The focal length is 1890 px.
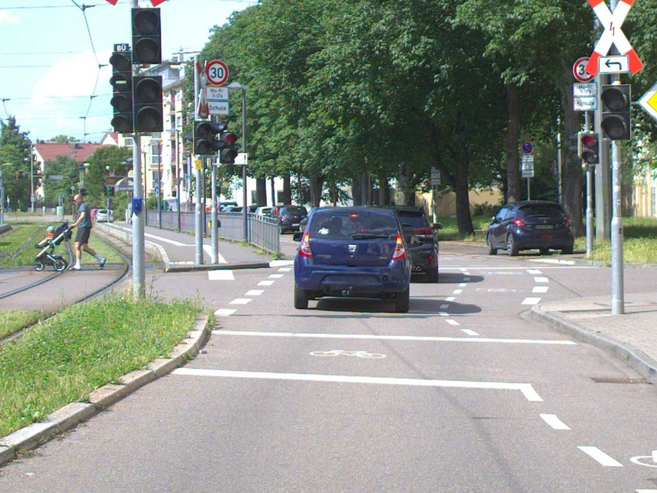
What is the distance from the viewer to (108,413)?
13.2 m

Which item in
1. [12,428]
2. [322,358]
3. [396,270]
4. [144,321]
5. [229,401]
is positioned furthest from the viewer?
[396,270]

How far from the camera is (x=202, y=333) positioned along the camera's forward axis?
64.5 ft

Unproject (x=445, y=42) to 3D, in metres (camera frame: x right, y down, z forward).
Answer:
(3.53, -6.07, 56.64)

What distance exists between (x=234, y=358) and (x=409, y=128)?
54718mm

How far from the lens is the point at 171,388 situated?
586 inches

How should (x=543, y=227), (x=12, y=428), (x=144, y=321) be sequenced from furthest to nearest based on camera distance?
1. (x=543, y=227)
2. (x=144, y=321)
3. (x=12, y=428)

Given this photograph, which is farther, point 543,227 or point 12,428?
point 543,227

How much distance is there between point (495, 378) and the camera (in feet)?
55.8

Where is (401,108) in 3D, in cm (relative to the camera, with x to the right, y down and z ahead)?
(259, -488, 6717)

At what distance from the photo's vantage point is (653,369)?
1845 centimetres

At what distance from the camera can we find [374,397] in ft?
48.7

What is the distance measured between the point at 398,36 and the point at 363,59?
142cm

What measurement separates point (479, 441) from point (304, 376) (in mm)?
4386

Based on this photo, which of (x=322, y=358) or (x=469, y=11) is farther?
(x=469, y=11)

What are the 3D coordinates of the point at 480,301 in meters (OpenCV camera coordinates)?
(2.41, 0.87, 29.97)

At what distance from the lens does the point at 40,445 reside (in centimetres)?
1129

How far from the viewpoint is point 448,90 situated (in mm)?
64487

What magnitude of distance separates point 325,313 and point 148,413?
1232 cm

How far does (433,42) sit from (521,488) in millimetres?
47180

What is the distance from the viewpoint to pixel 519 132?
66.0 m

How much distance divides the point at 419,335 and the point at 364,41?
37192mm

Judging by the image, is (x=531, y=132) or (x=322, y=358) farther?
(x=531, y=132)
